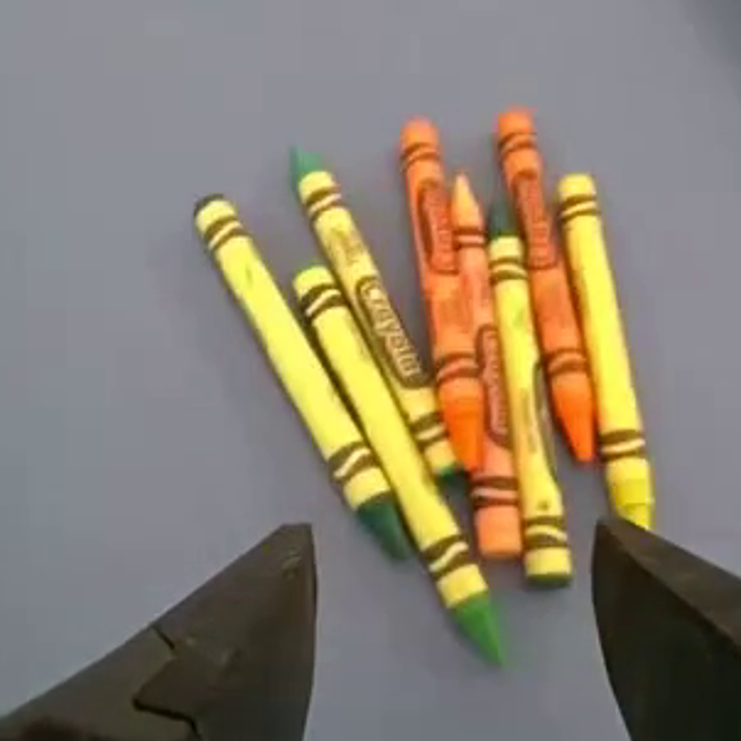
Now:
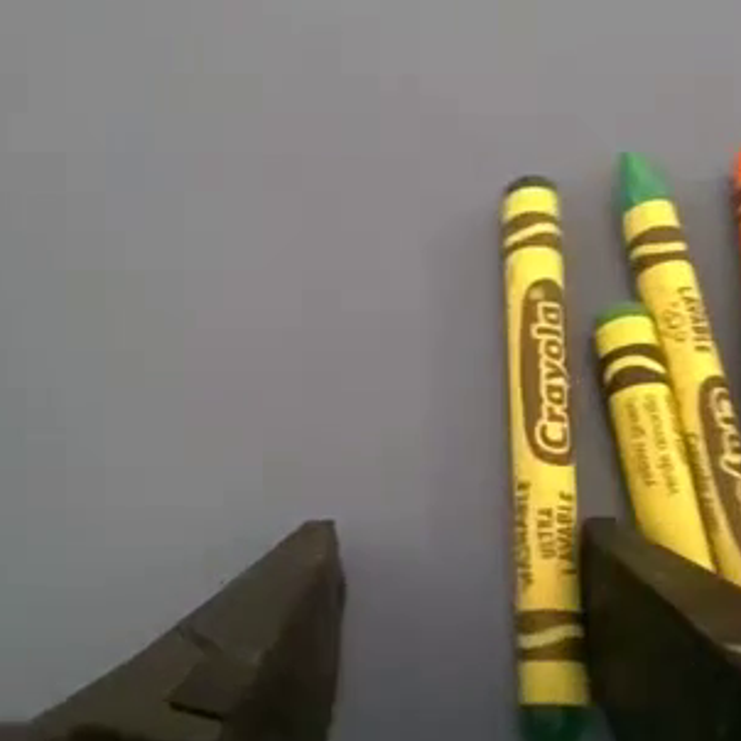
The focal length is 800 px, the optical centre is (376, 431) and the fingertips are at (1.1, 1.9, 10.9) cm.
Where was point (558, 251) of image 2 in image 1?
[248, 237]
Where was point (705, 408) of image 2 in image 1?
[360, 298]
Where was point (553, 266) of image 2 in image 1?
[247, 248]
